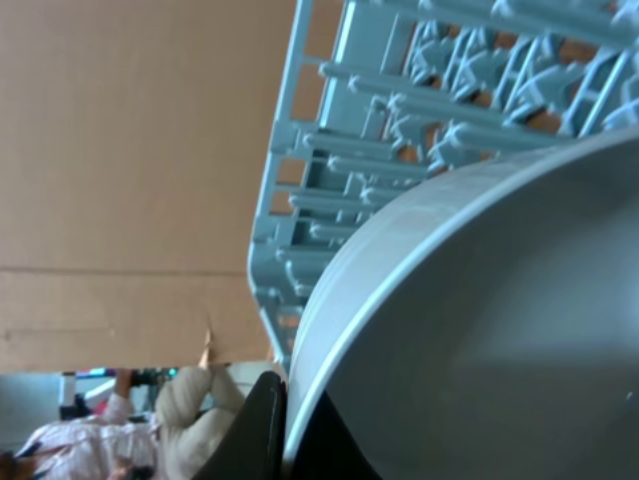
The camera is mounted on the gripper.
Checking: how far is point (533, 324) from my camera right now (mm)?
135 mm
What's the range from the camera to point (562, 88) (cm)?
22.2 cm
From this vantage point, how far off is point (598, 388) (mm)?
135 mm
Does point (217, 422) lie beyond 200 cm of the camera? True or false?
False
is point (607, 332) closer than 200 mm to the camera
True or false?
True
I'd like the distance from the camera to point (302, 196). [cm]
36.9 cm
